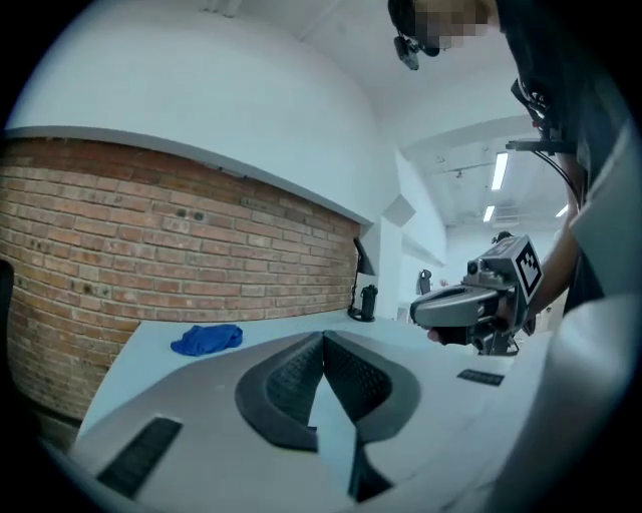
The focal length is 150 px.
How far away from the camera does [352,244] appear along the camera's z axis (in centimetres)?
113.2

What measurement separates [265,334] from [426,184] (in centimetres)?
361.4

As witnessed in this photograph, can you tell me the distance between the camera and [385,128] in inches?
44.69

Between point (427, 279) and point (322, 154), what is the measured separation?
9.024 ft

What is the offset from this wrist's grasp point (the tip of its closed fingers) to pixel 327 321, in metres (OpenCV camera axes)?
(0.023, 0.301, 0.657)

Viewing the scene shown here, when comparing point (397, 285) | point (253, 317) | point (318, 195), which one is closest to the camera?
point (253, 317)

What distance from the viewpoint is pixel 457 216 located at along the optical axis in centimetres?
350.3

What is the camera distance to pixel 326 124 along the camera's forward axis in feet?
2.510

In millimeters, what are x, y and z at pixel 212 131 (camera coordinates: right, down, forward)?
(-401, -452, 389)

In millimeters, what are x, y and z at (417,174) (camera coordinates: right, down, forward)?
(1700, -1422, 2236)

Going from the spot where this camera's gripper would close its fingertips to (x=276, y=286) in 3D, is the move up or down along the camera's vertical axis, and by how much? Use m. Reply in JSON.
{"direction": "down", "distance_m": 0.102}

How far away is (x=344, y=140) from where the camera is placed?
0.869 m

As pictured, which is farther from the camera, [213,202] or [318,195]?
[318,195]

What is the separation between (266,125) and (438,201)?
410.4cm

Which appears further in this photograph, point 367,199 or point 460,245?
point 460,245

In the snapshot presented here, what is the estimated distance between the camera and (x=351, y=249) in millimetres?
1122

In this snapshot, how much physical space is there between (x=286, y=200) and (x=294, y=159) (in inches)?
8.42

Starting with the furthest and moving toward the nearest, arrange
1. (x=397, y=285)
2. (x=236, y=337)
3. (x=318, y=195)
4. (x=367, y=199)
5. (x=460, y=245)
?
(x=460, y=245) > (x=397, y=285) > (x=367, y=199) > (x=318, y=195) > (x=236, y=337)

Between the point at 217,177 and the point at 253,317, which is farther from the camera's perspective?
the point at 253,317

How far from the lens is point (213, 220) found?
0.535 meters

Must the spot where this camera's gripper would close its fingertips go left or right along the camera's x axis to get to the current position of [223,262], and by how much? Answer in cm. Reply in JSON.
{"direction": "left", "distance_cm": 41.6}

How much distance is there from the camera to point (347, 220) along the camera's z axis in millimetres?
1099

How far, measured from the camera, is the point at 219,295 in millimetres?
547

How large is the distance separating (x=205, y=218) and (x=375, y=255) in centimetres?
103.8

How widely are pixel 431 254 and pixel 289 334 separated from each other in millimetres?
3070

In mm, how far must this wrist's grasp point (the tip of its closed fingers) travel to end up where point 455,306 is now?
124

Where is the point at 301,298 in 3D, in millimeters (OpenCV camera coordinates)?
(-113, 242, 821)
